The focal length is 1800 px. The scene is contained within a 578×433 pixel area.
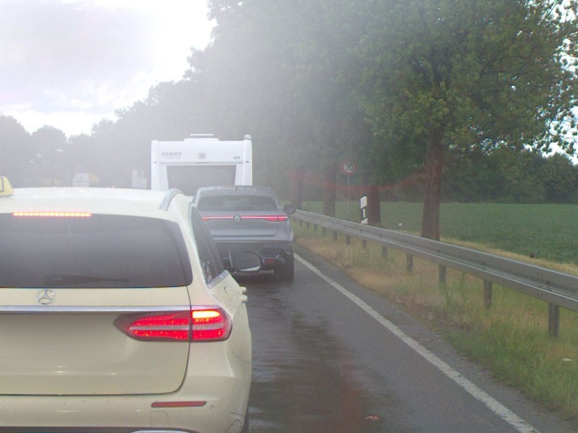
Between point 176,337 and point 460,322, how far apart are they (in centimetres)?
1190

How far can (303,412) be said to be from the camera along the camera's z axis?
794 centimetres

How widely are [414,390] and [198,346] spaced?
19.0 ft

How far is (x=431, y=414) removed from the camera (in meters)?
11.9

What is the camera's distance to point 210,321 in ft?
25.9

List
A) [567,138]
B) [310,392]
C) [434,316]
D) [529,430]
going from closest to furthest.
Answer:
[310,392] → [529,430] → [434,316] → [567,138]

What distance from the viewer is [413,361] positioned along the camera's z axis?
1565 centimetres

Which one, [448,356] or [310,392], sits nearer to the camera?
[310,392]

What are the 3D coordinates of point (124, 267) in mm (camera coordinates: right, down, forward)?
(-720, 224, 7894)

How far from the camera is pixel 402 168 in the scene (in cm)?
6673

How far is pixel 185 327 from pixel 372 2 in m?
38.8

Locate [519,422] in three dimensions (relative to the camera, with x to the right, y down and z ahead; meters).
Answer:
(1.47, 1.31, 11.57)

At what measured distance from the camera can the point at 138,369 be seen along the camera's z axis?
25.8 feet

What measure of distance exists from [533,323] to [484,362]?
3.17 m

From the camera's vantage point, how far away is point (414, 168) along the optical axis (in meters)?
65.5

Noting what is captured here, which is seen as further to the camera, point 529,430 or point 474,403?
point 474,403

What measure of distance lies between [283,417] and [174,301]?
2.32 feet

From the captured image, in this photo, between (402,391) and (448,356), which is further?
(448,356)

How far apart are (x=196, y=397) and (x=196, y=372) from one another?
0.11 metres

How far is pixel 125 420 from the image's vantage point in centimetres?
774

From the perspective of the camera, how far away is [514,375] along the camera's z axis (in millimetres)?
13904

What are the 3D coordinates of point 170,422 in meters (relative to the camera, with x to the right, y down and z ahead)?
(-0.51, 0.88, 7.77)

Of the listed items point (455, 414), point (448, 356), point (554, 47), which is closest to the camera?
point (455, 414)
